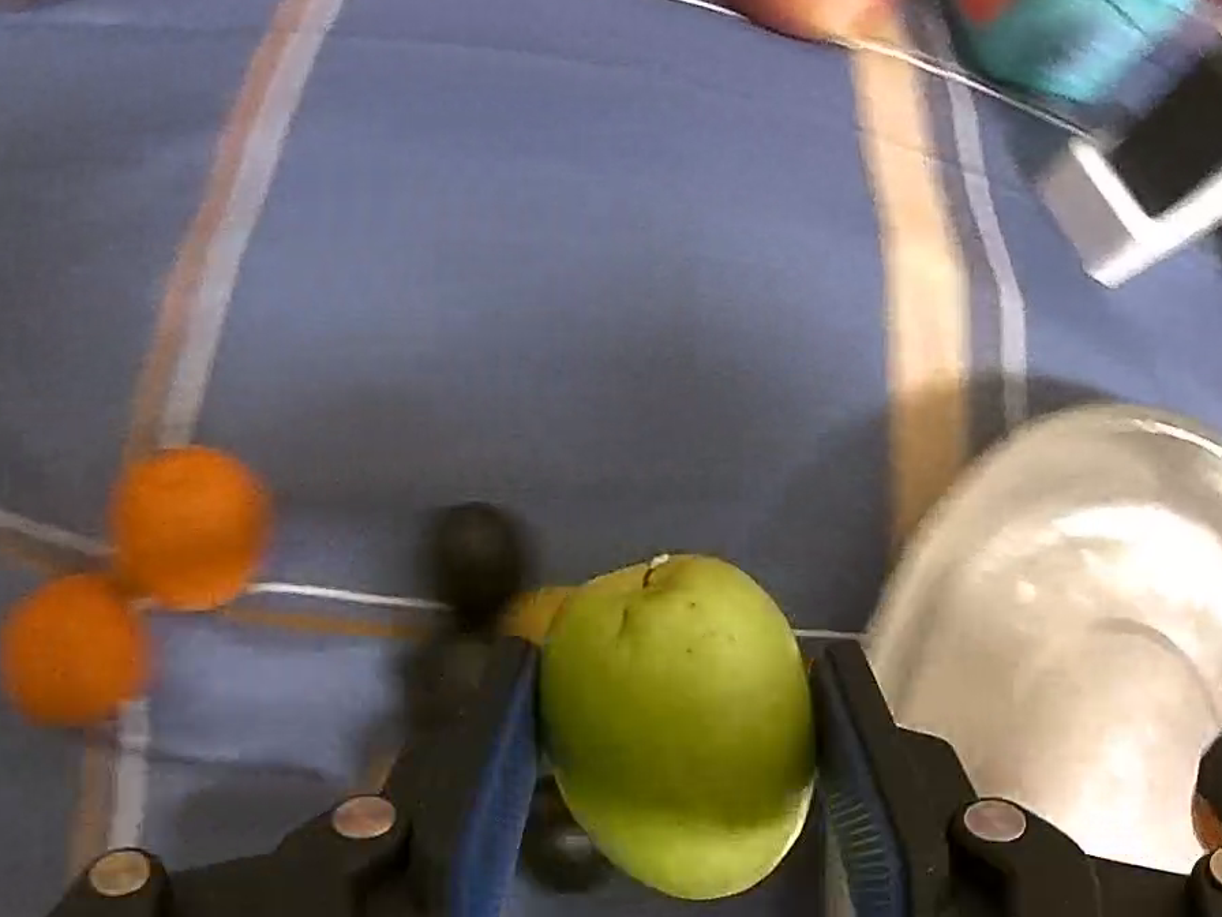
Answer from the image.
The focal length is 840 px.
Robot gripper fingers open to 5 centimetres: is the green fruit at <671, 676> narrow enough to fit between them?
Answer:
Yes
Keeping the steel bowl at <1112, 597> where it is, which way must the green fruit at <671, 676> be moved to reach it, right or left?
Answer:
right
to bring the steel bowl at <1112, 597> to the green fruit at <671, 676>, closer to camera or farther from camera?
Answer:
closer
